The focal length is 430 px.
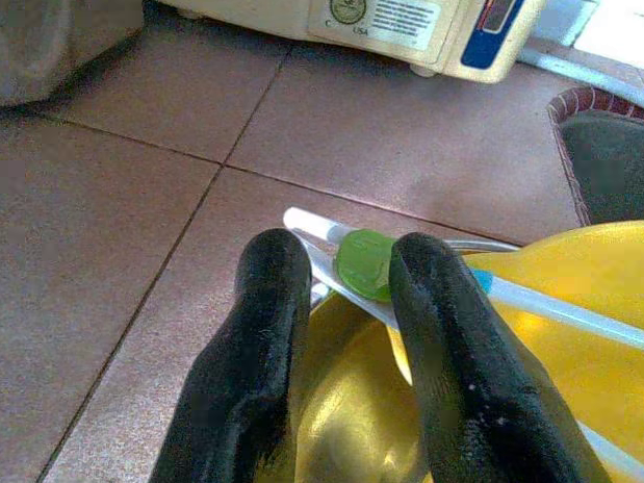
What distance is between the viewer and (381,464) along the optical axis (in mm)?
132

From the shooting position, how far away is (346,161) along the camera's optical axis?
0.712 feet

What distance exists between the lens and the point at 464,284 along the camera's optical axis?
76 millimetres

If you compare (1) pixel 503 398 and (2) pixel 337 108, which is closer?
(1) pixel 503 398

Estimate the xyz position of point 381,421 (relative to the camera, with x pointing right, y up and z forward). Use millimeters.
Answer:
(19, -59, 138)

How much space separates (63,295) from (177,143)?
89 millimetres

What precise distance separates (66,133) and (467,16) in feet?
0.689

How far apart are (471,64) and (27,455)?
0.265m

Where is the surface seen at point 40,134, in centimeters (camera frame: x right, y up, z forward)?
(-12.7, 4.8, 19.1)

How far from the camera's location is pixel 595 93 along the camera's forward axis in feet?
1.069

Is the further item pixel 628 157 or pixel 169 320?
pixel 628 157

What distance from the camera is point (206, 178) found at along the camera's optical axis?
19.3 cm

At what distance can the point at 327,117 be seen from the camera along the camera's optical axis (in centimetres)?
23.7

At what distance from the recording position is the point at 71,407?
124 millimetres

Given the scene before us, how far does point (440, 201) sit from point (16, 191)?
0.188 metres

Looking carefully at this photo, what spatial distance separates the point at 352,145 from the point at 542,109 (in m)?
0.158

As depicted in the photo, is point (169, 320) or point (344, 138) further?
point (344, 138)

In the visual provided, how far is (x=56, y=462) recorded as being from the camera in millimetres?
116

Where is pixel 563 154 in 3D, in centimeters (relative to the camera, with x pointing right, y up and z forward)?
(15.1, 5.4, 26.0)

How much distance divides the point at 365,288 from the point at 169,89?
0.177 m

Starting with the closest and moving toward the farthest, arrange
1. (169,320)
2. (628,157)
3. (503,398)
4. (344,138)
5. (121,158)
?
1. (503,398)
2. (169,320)
3. (121,158)
4. (344,138)
5. (628,157)

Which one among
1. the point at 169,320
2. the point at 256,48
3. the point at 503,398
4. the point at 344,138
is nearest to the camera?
the point at 503,398

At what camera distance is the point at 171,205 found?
0.179 metres
